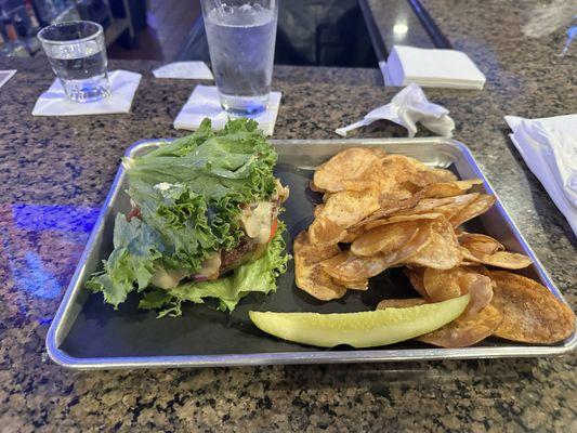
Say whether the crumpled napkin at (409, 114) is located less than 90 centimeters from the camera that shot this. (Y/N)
Y

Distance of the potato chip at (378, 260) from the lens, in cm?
46.8 centimeters, roughly.

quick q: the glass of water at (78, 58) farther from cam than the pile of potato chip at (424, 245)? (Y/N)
Y

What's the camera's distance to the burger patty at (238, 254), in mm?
It's 469 millimeters away.

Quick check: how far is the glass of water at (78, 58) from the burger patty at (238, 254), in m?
0.337 meters

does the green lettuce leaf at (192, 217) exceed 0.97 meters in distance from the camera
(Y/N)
N

